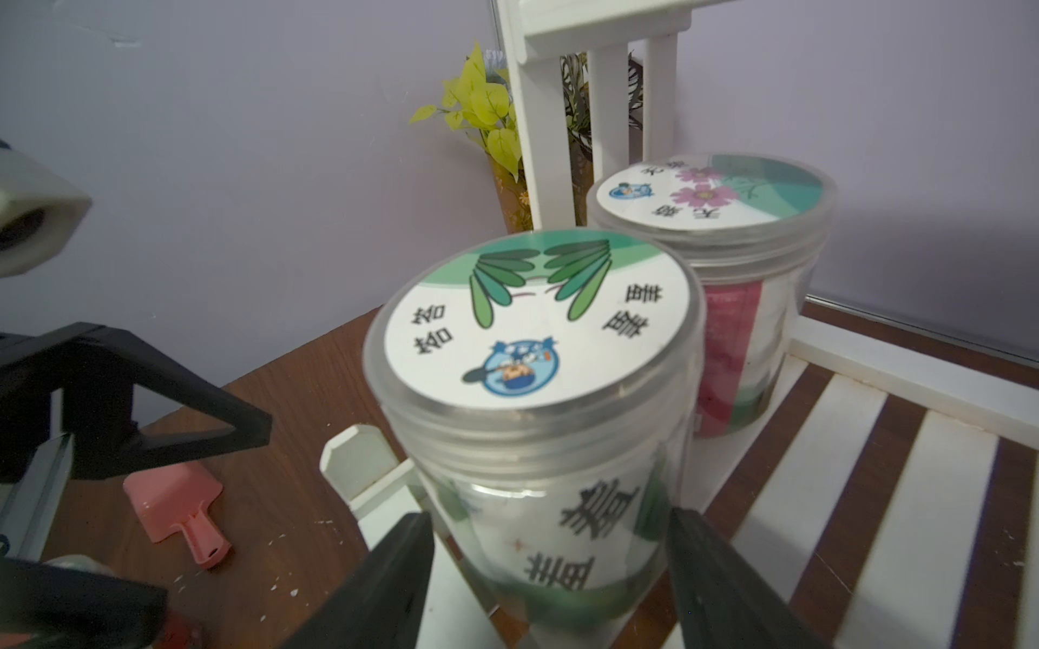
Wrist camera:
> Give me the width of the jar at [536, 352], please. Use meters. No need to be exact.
around 0.07 metres
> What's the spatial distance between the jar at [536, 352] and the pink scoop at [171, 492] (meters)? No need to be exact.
around 0.41 metres
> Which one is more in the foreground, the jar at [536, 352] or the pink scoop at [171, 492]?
the jar
